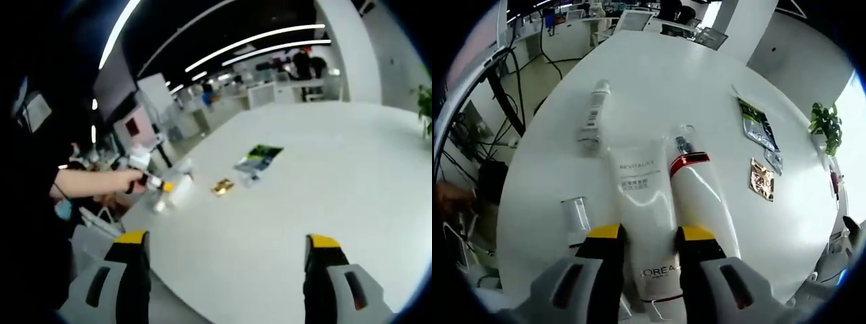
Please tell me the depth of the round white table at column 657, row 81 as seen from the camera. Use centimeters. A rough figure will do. 26 centimetres.
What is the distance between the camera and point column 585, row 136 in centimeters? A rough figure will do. 15 centimetres.
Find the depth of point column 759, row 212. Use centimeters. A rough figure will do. 16 centimetres.
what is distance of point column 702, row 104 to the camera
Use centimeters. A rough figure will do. 25 centimetres.
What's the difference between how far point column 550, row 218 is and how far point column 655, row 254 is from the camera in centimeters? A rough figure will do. 2 centimetres.
